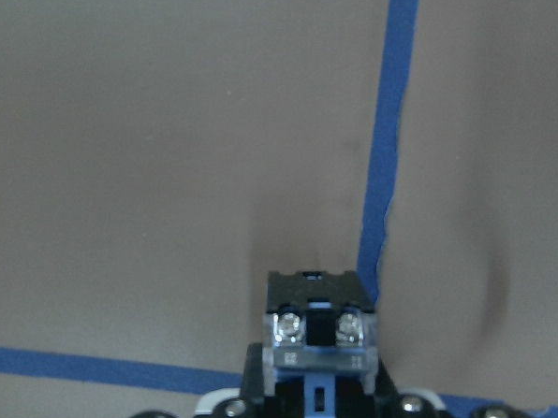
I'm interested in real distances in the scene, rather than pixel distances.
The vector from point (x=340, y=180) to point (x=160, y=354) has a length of 9.0 cm.
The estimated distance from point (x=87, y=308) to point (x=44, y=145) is 6.0 cm.
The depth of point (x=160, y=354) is 15.7 cm.
